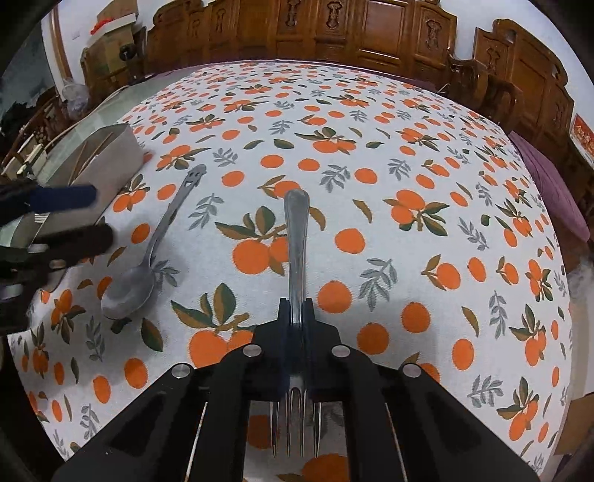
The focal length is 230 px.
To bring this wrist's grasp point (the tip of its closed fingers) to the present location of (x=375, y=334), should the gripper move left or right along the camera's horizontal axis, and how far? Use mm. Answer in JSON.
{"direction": "right", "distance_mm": 45}

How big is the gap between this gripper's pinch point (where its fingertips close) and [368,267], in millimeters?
55

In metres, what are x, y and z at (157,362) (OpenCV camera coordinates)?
(-0.086, 0.070, 0.111)

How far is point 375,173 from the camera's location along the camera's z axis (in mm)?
194

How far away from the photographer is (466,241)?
0.504 ft

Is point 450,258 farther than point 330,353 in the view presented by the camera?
Yes

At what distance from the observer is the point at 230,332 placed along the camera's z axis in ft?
0.41

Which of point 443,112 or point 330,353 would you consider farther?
point 443,112

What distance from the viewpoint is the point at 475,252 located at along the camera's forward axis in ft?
0.49

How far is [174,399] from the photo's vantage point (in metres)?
0.05

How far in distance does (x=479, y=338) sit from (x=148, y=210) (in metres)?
0.29

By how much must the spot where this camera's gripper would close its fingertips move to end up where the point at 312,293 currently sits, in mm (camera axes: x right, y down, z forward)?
(9, -11, 7)

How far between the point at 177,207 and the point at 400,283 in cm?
18.5

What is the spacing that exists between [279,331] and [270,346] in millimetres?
10

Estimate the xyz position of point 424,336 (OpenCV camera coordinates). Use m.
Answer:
(0.079, 0.053, 0.118)

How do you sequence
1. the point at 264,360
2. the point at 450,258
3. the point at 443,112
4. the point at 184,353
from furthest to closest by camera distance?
1. the point at 443,112
2. the point at 450,258
3. the point at 184,353
4. the point at 264,360

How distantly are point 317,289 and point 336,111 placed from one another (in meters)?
0.25

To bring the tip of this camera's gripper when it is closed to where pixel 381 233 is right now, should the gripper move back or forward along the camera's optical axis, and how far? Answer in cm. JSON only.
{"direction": "forward", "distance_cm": 2.9}

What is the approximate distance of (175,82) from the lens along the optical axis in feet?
1.45

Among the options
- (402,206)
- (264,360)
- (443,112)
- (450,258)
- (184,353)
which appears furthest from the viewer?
(443,112)

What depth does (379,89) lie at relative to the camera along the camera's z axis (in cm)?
33.4

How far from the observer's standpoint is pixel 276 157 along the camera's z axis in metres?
0.21

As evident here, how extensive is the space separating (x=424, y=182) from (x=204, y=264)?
205 millimetres

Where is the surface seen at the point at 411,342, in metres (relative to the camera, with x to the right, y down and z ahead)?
(0.069, 0.055, 0.117)

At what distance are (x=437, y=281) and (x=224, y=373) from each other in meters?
0.14

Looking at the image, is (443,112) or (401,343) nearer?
(401,343)

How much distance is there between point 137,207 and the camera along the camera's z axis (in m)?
0.18
